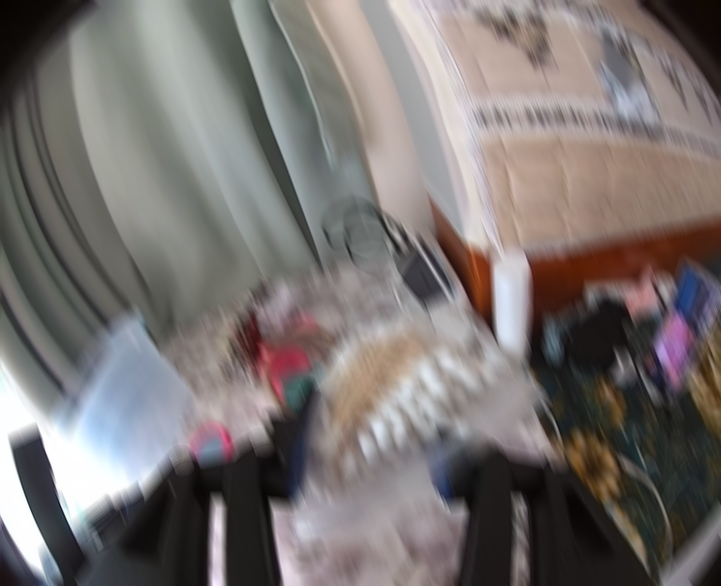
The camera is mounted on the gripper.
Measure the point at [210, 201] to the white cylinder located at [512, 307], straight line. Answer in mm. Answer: About 483 mm.
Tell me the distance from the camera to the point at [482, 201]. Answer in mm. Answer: About 242 mm.
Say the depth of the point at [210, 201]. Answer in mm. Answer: About 401 mm.
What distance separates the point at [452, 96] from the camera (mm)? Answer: About 186 mm.
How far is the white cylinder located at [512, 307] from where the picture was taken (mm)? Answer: About 242 mm.
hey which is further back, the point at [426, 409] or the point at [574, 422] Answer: The point at [574, 422].
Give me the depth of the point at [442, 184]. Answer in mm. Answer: About 283 mm.
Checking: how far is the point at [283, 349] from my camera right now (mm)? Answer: About 311 mm.
